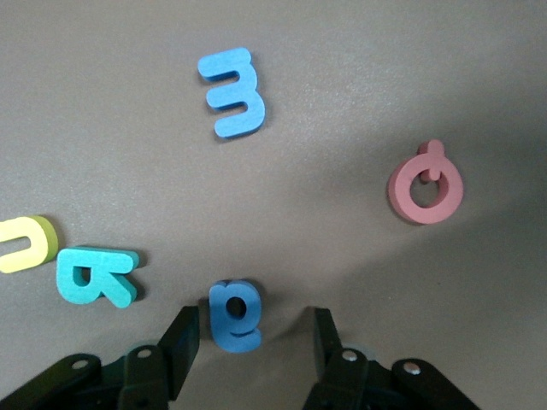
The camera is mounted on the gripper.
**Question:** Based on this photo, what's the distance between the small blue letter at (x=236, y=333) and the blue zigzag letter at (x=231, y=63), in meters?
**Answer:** 0.123 m

